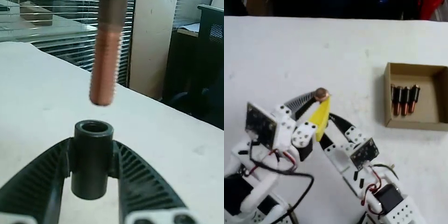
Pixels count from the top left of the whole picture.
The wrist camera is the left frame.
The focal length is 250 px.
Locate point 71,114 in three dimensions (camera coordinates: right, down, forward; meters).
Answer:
(-0.068, 0.003, 0.410)

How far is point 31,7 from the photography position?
769 millimetres

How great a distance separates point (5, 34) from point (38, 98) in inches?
16.04

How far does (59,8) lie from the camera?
851mm

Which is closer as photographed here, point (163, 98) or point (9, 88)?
point (9, 88)

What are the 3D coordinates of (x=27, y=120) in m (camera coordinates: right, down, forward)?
(-0.129, 0.013, 0.373)

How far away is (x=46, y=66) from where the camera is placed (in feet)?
1.875

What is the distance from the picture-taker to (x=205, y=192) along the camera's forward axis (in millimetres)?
306

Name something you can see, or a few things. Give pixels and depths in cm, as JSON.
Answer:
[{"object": "short black cylindrical sleeve", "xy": [93, 143], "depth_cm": 12.5}]

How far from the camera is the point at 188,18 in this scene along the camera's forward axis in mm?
1601

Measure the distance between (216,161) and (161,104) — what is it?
0.164 metres

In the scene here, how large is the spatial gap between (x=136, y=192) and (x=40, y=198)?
3.5 centimetres

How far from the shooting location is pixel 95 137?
125 millimetres

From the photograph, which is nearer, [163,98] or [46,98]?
[46,98]

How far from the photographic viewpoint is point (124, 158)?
0.120 m

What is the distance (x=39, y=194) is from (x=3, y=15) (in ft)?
2.464

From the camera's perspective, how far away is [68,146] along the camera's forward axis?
12.6 cm

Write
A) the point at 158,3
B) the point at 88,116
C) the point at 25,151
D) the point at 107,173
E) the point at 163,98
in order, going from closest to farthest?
the point at 107,173, the point at 25,151, the point at 88,116, the point at 158,3, the point at 163,98
